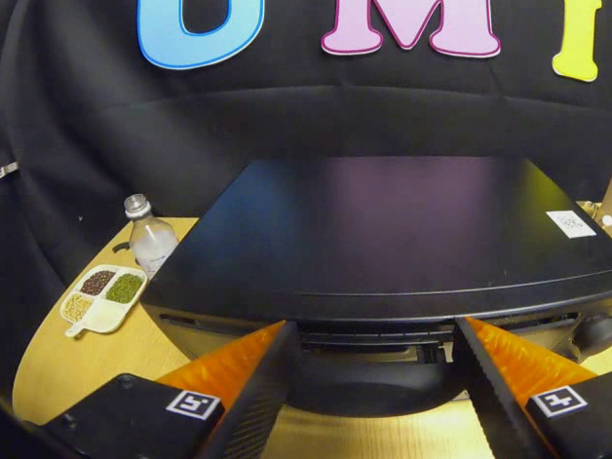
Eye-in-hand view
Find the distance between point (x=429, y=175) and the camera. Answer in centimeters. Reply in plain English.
Along the camera's viewing axis, point (x=429, y=175) is 25.3cm out.
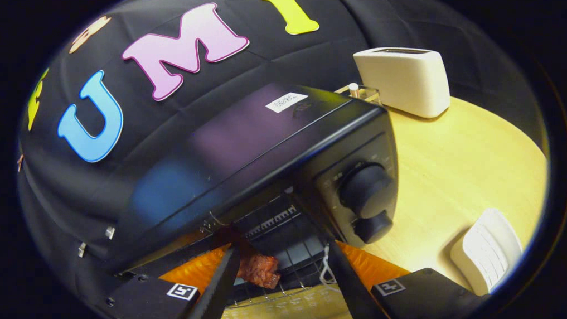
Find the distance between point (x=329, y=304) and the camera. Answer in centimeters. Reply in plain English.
Along the camera's viewing axis, point (x=329, y=304) is 14.3cm out.
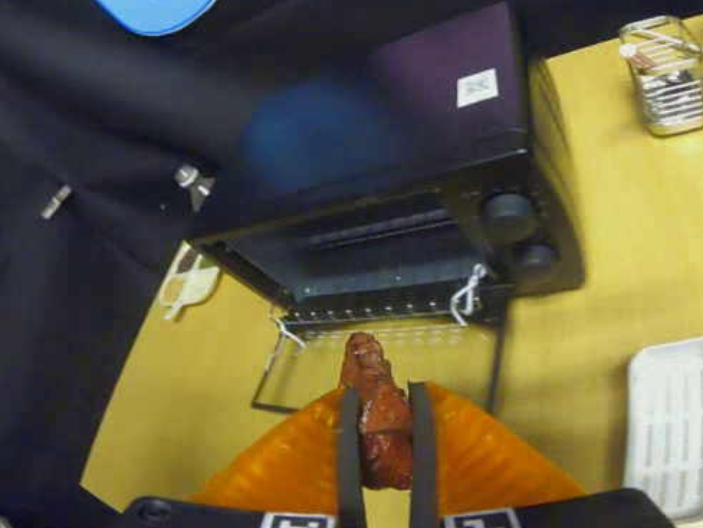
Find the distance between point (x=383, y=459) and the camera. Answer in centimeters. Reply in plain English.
Along the camera's viewing axis, point (x=383, y=459) is 10.8cm out.
